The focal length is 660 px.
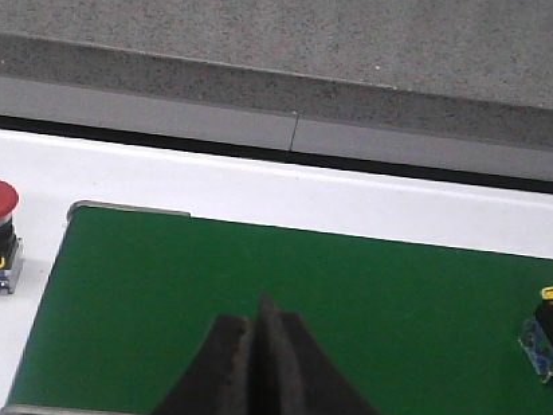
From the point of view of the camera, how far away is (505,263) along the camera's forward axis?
0.454 meters

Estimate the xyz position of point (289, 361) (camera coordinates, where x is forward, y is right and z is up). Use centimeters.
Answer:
(9.9, 0.2, -2.3)

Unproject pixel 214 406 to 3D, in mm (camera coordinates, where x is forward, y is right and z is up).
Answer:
(84, -8, -25)

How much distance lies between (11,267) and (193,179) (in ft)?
0.619

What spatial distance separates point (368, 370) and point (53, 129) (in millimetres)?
380

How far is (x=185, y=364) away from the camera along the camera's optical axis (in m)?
0.350

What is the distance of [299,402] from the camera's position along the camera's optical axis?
0.086m

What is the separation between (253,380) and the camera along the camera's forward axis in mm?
107

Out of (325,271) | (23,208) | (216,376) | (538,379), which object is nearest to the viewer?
(216,376)

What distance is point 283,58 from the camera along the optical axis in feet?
1.875

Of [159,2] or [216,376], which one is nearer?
[216,376]

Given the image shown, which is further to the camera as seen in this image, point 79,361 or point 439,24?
point 439,24

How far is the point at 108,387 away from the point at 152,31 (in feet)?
1.124

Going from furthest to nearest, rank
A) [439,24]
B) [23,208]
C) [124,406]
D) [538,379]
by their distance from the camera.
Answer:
[439,24]
[23,208]
[538,379]
[124,406]

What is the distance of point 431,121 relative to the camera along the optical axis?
596 millimetres

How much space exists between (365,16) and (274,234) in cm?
32.3

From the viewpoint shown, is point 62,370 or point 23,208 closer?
point 62,370

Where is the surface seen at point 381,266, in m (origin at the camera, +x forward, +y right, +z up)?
(0.432, 0.069, -0.039)

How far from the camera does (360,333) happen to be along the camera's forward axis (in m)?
0.387

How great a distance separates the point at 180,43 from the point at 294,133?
0.130 meters

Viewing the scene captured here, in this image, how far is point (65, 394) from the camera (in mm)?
323

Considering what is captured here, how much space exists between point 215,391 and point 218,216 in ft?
1.504

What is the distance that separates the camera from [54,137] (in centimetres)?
59.1
